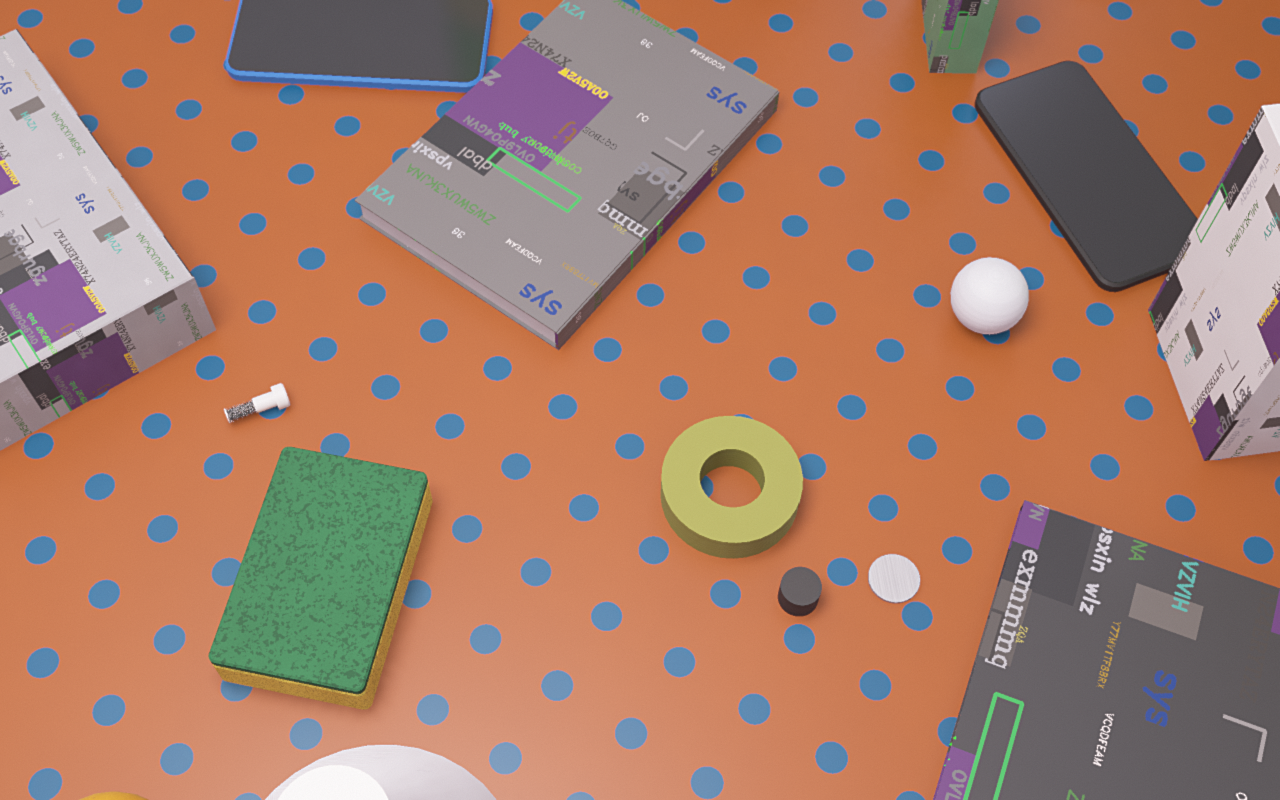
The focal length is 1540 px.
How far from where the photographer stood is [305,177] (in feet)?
2.829

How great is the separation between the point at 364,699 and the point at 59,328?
0.781ft

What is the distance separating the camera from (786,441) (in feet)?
2.506

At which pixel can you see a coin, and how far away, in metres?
[893,578], 0.747 metres

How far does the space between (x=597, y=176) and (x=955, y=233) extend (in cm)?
20.0

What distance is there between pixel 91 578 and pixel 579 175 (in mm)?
327

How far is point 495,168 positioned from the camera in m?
0.846

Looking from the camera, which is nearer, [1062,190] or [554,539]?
[554,539]

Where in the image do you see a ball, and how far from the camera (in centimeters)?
[989,295], 78.8 centimeters

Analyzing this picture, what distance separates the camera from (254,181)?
2.823ft

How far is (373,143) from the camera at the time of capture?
0.875 metres

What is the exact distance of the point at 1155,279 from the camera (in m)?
0.838

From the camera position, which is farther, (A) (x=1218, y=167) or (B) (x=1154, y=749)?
(A) (x=1218, y=167)

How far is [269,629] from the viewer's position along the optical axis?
27.61 inches

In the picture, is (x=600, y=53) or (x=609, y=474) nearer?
(x=609, y=474)

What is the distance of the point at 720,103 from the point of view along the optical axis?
2.858 feet

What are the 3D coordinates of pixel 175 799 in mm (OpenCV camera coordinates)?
(-208, 179, 691)

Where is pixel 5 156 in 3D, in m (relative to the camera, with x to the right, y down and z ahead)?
(-0.330, -0.127, 0.803)

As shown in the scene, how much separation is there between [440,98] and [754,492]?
0.305 metres
